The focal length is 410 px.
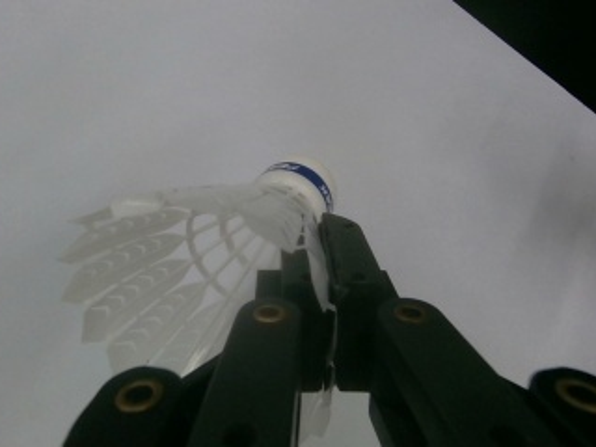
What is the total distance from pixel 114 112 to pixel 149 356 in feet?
0.444

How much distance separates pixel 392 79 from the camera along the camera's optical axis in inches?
12.56

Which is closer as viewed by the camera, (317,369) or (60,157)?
(317,369)

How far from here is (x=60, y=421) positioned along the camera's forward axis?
157 mm

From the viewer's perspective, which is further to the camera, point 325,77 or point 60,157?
point 325,77

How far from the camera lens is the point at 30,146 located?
0.198 meters

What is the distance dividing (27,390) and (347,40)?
1.005ft

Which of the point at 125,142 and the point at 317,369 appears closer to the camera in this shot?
the point at 317,369

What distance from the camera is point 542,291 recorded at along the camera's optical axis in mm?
279

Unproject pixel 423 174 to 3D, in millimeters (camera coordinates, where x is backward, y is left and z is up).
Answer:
(-287, -88, 35)

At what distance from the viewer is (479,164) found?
12.26 inches

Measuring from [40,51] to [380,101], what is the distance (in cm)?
22.4

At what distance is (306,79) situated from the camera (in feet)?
0.942

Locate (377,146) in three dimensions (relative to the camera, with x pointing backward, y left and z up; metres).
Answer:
(-0.283, -0.054, 0.054)

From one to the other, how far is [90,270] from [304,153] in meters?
0.142

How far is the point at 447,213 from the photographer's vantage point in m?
0.280

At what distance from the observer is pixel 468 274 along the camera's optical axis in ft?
0.863
